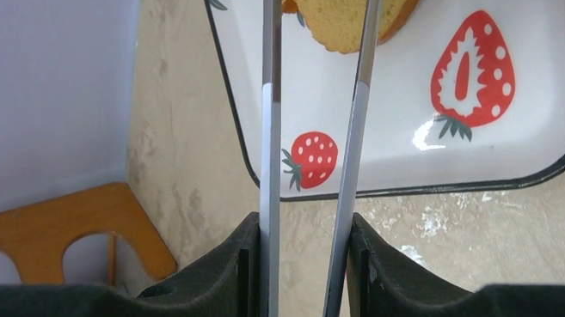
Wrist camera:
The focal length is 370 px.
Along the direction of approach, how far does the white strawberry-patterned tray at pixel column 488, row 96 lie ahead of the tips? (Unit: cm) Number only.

7.9

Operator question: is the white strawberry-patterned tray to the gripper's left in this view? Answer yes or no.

no

